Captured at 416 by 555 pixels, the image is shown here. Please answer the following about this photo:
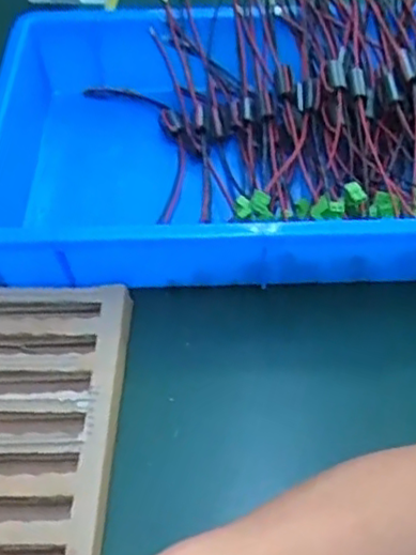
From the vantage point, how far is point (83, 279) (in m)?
0.54

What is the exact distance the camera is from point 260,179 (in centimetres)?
60.7

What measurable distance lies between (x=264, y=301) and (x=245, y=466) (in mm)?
133

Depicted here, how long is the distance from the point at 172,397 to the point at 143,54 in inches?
12.86

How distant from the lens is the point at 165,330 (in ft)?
1.75

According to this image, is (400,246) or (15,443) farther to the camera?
(400,246)

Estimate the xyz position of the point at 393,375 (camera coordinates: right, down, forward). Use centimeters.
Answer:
(13.8, 7.3, 51.9)

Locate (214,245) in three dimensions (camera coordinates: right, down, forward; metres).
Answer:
(0.005, -0.021, 0.502)

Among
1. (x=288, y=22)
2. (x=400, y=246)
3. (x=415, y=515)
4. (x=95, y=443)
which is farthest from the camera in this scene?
(x=288, y=22)

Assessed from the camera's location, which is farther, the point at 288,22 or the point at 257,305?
the point at 288,22

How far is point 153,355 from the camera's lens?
20.49 inches

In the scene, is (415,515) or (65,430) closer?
(415,515)

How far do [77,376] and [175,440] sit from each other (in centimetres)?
8.1

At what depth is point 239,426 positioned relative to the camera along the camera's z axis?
500 mm

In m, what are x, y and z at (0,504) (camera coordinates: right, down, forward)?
(-0.129, 0.141, 0.436)

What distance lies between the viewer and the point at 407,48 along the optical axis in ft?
1.98

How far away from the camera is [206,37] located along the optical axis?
0.65 m

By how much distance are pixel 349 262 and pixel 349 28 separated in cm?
22.4

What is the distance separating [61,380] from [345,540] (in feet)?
0.81

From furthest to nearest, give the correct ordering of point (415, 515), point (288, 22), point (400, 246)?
point (288, 22)
point (400, 246)
point (415, 515)

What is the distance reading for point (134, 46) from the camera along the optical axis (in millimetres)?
665

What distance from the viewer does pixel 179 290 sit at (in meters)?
0.55
